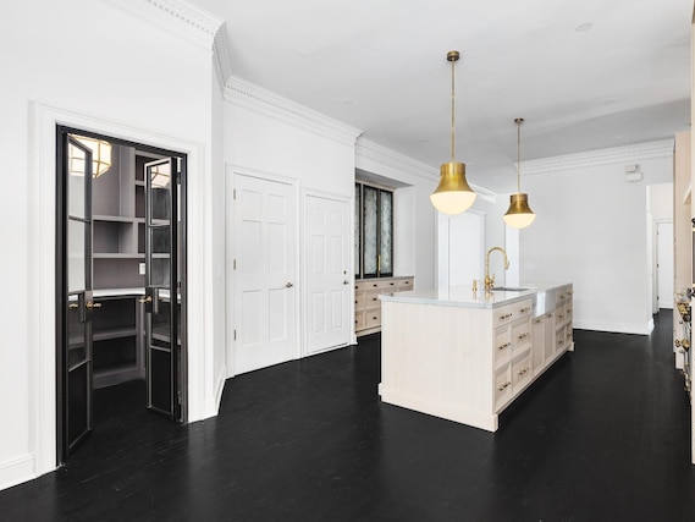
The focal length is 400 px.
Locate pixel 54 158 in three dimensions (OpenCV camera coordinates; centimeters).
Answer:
(-162, -57, 226)

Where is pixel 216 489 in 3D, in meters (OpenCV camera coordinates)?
(-0.66, 1.16, 2.05)

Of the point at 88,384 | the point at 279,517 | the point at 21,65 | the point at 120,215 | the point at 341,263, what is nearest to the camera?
the point at 279,517

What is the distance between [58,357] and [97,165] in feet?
6.07

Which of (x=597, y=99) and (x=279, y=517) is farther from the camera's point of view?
(x=597, y=99)

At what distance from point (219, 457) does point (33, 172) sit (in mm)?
1884

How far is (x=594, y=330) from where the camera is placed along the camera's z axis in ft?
20.6

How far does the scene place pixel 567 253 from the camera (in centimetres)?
667

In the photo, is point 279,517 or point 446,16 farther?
point 446,16

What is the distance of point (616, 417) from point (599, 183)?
15.6ft

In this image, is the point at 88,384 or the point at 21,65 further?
the point at 88,384

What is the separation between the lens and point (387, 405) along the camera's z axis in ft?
10.4

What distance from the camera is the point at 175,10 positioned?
275cm

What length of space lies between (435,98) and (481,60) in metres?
0.85

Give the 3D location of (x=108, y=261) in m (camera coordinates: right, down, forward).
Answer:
(-2.47, 0.00, 4.20)

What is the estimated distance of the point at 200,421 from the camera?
290 cm

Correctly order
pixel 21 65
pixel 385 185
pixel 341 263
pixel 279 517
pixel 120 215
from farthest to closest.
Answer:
pixel 385 185
pixel 341 263
pixel 120 215
pixel 21 65
pixel 279 517

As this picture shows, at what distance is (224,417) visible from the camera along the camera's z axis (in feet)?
9.76

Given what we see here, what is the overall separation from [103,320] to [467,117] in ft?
15.0

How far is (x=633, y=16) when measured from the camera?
2811mm

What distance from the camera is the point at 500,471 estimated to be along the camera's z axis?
2162mm

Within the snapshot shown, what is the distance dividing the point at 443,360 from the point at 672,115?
4.51 meters

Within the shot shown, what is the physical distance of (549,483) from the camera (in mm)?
2032
